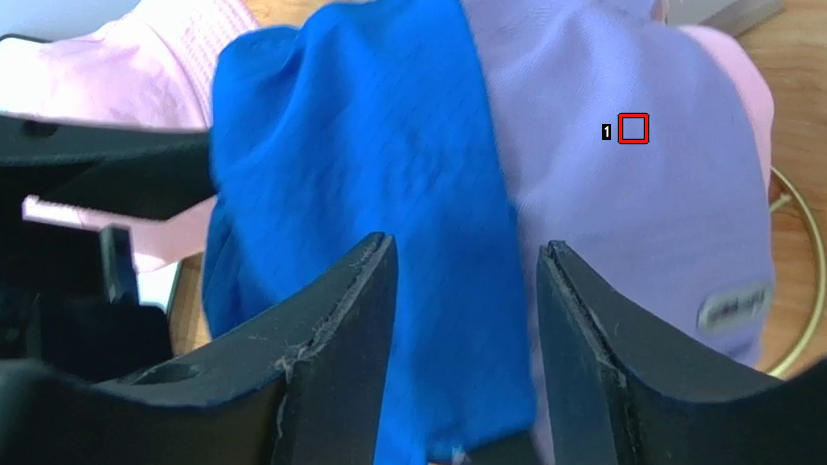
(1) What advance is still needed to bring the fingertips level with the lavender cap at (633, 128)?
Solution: 4 cm
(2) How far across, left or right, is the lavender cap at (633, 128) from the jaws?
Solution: right by 5 cm
